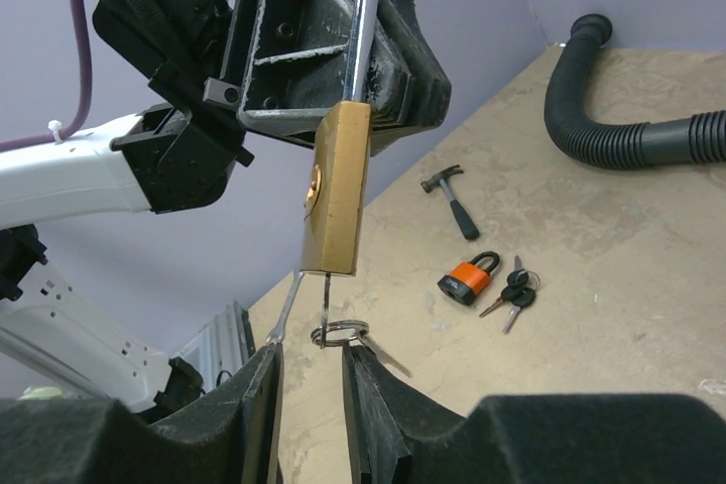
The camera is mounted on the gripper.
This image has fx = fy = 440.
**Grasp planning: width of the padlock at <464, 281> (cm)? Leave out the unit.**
3.8

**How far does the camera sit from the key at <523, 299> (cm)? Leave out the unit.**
44.6

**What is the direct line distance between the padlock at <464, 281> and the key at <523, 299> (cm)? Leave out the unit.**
6.6

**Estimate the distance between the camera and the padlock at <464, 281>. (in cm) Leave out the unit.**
49.0

